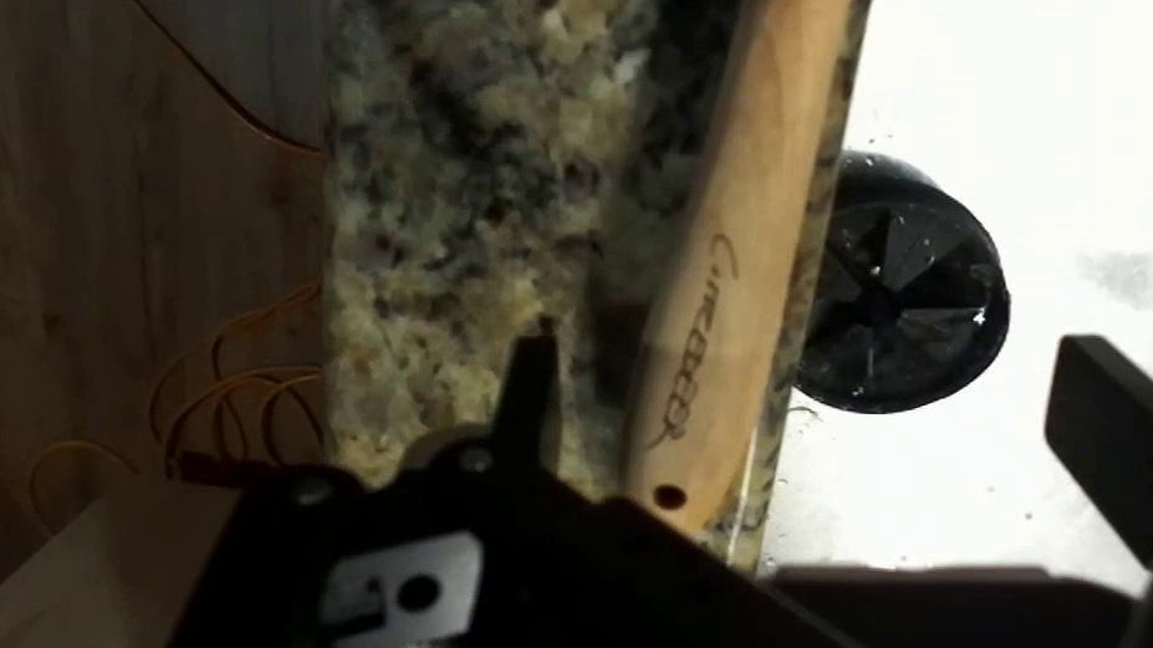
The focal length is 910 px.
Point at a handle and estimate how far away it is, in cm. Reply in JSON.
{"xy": [717, 311], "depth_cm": 14.5}
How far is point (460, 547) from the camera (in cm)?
11.0
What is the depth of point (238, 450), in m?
1.180
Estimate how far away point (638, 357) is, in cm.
15.8
